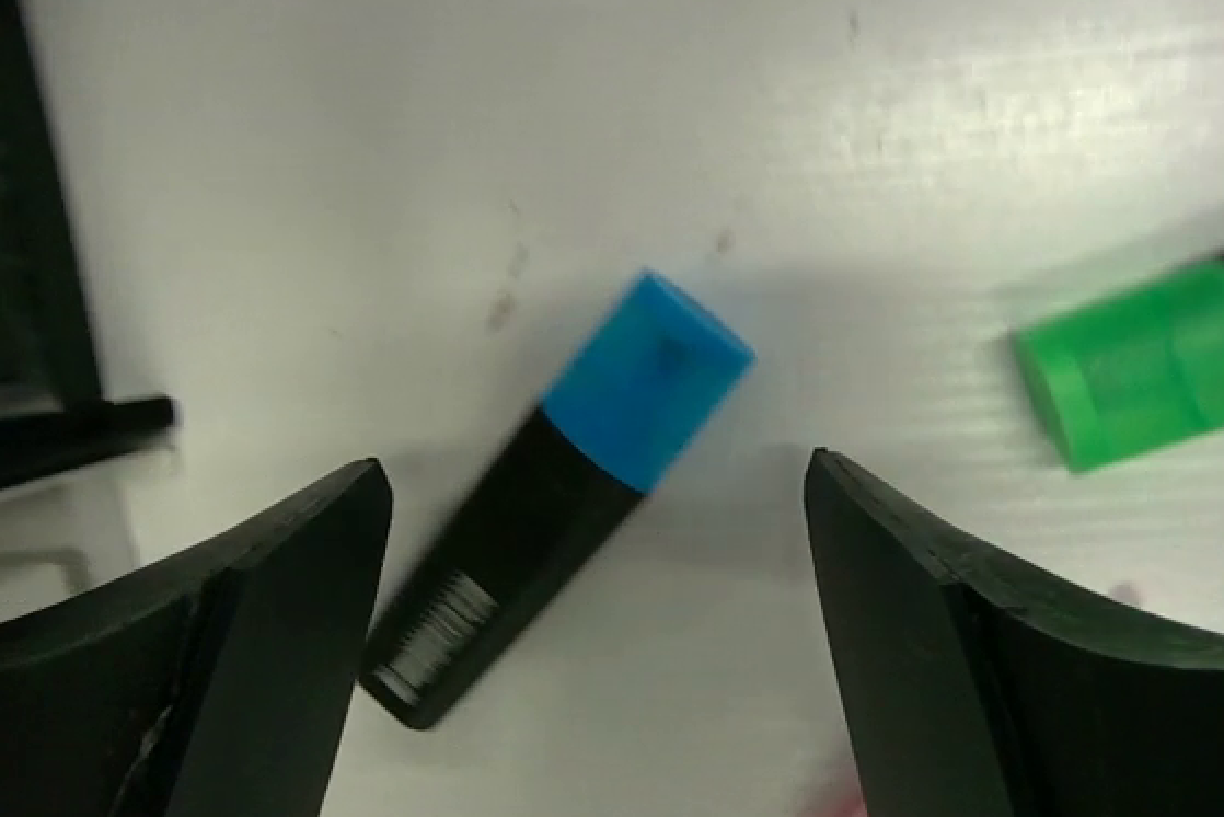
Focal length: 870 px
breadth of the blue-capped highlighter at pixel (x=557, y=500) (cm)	2.6
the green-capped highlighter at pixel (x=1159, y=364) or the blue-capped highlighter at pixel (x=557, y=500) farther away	blue-capped highlighter
